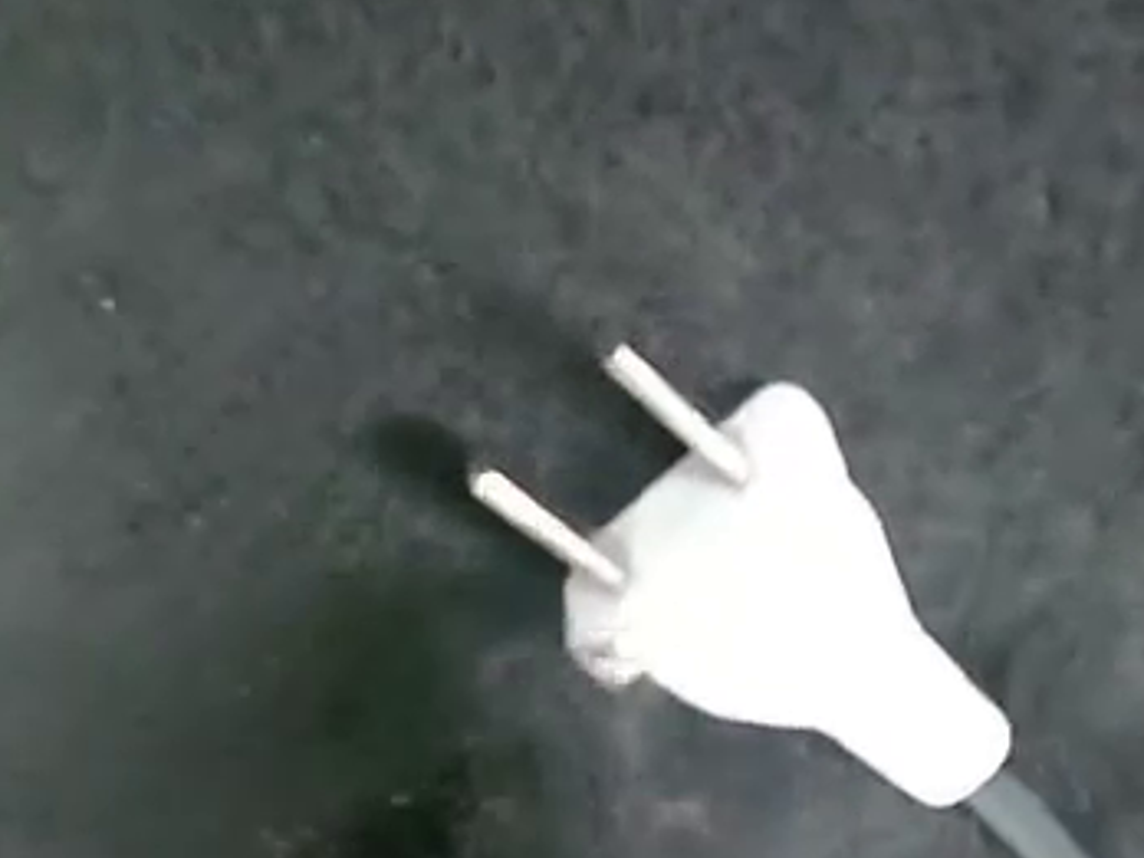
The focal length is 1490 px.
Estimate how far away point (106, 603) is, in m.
0.110
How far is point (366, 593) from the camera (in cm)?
11.4
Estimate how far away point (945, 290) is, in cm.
11.2
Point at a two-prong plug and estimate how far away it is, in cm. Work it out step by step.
Pixel: (761, 616)
Endpoints: (746, 722), (844, 460)
Apparent span = √((844 − 746)² + (722 − 460)²) = 280 px
Physical span ≈ 2.3 cm
Distance = focal length × physical span / apparent span = 1490 × 2.3 / 280 = 12.2 cm
